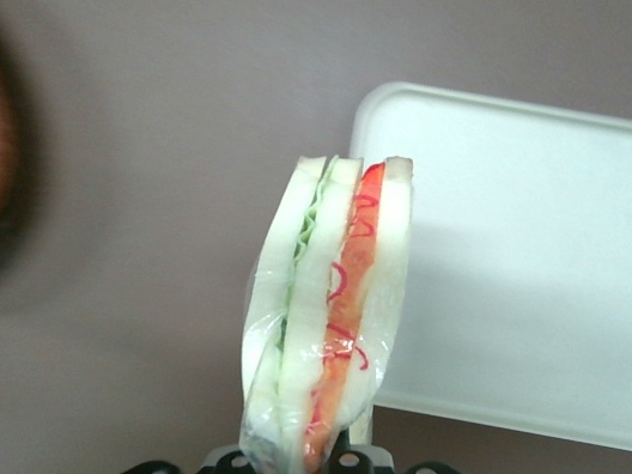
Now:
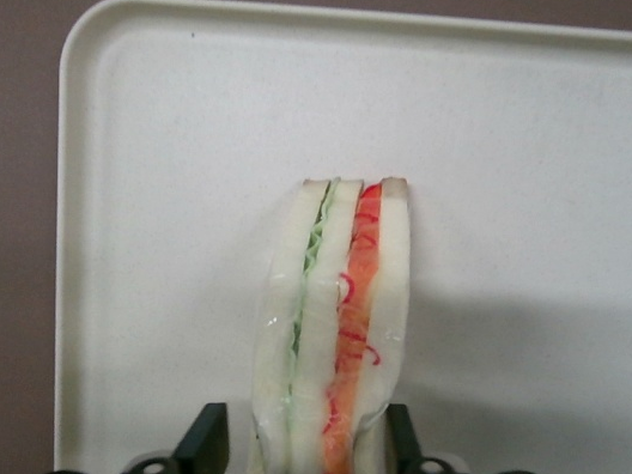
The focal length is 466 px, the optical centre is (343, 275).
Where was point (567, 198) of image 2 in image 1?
[628, 213]
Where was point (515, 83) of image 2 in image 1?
[609, 148]
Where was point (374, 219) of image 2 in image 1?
moved
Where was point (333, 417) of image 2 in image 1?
moved
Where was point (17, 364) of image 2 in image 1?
hidden
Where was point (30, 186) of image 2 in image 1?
hidden
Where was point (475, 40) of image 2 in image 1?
[591, 123]
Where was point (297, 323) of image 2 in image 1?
moved
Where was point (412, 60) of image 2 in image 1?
[554, 131]
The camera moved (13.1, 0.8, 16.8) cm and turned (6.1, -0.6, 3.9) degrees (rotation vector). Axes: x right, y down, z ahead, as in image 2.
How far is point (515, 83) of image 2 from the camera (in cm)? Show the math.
Same point in image 1: (609, 148)
Lens distortion: small
Without the rotation = (609, 148) rotated by (-6.1, 0.6, -3.9) degrees = (601, 182)
Shift in y = 182 - 83 = 99 px
Pixels from centre = 182 - 275 = -93 px
Depth = (focal length * move down - pixels from centre * move ahead) / shift = (466 * 0.8 - (-93) * 16.8) / 99 = (372.8 - (-1562.4)) / 99 = 1935.2 / 99 = 19.5 cm
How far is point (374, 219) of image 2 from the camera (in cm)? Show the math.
Same point in image 1: it moved, so can't triangulate
Depth by eye ≈ 16.3 cm
